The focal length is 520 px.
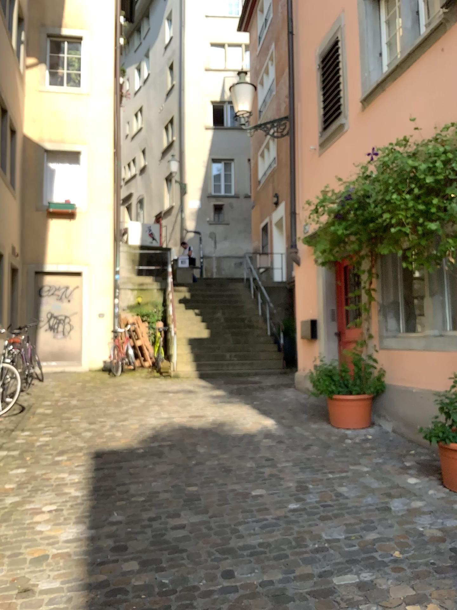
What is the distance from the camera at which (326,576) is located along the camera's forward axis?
2547mm

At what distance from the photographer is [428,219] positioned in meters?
4.12

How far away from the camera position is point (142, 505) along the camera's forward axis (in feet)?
11.4

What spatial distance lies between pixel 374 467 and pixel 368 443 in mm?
643

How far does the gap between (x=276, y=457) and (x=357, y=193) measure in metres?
2.52

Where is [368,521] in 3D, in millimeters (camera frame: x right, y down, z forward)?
(849, 1330, 3141)

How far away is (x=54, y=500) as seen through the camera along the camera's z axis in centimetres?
357

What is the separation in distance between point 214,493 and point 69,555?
3.77ft

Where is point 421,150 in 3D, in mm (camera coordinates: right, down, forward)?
(1554, -1239, 4180)

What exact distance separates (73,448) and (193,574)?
257cm

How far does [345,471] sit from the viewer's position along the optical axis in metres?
4.02

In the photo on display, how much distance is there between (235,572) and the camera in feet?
8.59

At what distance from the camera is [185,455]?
4594 mm

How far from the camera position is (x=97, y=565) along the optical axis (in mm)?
2713

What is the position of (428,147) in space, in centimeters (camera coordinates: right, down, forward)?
(159, -124, 411)

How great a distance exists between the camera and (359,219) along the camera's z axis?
16.0 feet
